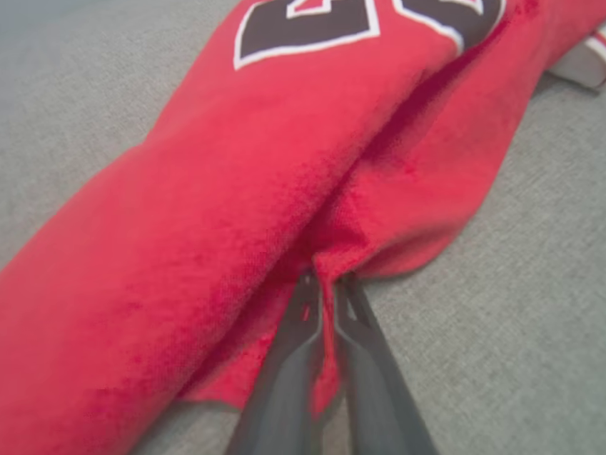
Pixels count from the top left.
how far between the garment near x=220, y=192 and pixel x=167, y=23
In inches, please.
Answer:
Best guess: 8 in.
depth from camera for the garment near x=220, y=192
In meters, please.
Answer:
0.08 m or so.
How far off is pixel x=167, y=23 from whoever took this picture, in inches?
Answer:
Roughly 9 in from the viewpoint.
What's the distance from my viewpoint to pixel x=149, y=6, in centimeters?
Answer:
That's 25 cm.
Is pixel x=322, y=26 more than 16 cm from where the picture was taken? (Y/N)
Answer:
N.
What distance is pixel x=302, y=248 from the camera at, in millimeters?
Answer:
About 101 mm from the camera.
